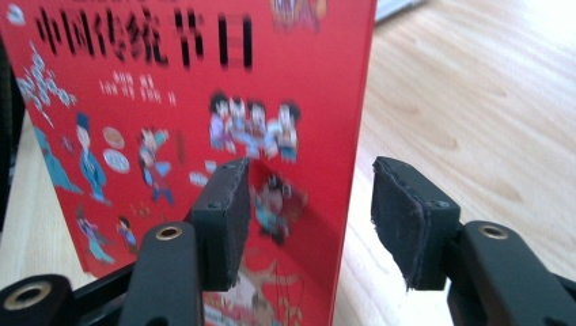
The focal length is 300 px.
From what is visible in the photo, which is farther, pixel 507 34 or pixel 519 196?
pixel 507 34

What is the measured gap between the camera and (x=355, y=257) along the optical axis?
180 millimetres

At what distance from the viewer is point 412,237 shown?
0.240 feet

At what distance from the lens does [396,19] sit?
31.3 centimetres

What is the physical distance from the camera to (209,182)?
0.079 metres

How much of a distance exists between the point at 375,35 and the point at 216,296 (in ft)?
0.926

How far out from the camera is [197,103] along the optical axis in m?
0.114

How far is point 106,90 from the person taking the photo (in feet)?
0.426

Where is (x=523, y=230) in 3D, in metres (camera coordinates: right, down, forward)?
(0.137, 0.039, 0.169)

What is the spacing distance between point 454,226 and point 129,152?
13.5 cm

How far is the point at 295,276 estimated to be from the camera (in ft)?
0.362

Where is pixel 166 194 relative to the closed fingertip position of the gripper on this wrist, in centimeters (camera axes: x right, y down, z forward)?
(-6.2, 0.8, 1.7)

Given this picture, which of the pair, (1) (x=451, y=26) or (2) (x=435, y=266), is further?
(1) (x=451, y=26)

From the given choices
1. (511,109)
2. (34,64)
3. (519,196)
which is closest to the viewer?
(34,64)

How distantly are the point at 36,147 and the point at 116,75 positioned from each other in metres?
0.274

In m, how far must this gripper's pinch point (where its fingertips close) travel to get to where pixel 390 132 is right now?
0.140

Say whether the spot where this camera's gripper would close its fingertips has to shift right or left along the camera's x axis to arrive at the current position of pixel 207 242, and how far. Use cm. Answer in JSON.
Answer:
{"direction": "left", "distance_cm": 2.8}

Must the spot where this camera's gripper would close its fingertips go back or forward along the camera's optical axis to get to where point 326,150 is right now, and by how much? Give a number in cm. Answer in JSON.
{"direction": "back", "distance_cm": 2.7}

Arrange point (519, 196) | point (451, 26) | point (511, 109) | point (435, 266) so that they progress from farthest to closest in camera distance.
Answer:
point (451, 26), point (511, 109), point (519, 196), point (435, 266)

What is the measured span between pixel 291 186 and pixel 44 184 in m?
0.286

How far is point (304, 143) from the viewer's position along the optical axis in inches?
3.44

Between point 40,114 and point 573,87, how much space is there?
0.351 metres

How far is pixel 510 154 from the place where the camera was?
0.198 m

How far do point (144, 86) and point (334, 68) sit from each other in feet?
0.276

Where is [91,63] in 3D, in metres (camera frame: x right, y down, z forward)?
(-0.085, -0.043, 0.127)

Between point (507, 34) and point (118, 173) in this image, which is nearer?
point (118, 173)

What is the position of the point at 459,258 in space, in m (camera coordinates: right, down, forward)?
(0.038, 0.021, 0.065)
